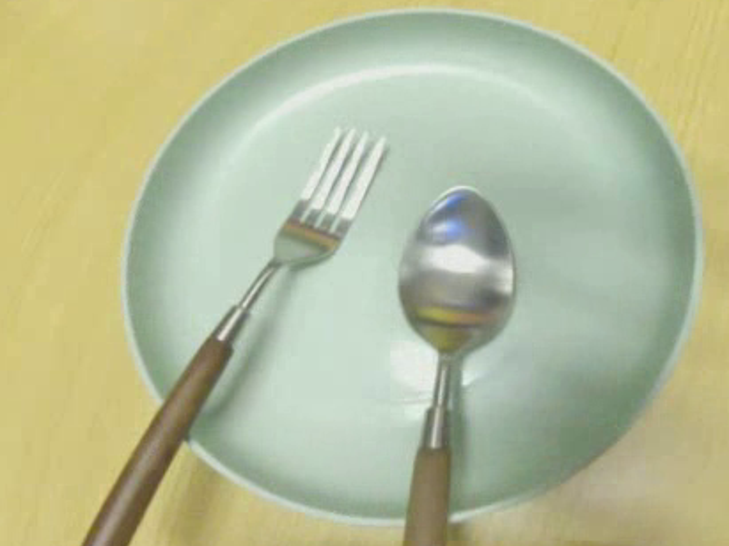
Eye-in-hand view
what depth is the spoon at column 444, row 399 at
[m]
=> approx. 0.172 m
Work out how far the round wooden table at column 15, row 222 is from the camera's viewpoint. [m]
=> approx. 0.266 m
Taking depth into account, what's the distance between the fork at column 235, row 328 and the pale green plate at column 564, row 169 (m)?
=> approx. 0.132 m
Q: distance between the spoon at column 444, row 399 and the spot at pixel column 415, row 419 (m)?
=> approx. 0.014 m
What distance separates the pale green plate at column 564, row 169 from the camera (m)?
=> approx. 0.196 m
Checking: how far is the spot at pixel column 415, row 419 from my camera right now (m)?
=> approx. 0.178 m
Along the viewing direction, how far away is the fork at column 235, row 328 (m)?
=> approx. 0.187 m
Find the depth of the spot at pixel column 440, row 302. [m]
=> approx. 0.180 m
